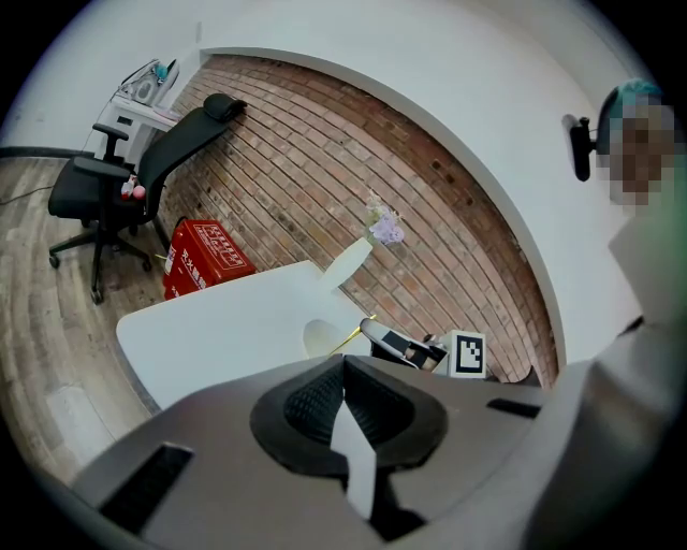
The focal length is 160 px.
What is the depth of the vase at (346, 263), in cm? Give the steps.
Physical size: about 20.8 cm
Endpoints: (324, 286), (368, 241)
Apparent size = sqrt((368 - 324)^2 + (286 - 241)^2) = 63 px
Depth = focal length * physical size / apparent size = 160 * 20.8 / 63 = 52.8 cm
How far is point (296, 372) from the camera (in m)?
0.077
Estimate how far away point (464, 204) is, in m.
0.530
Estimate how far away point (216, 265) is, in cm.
53.2
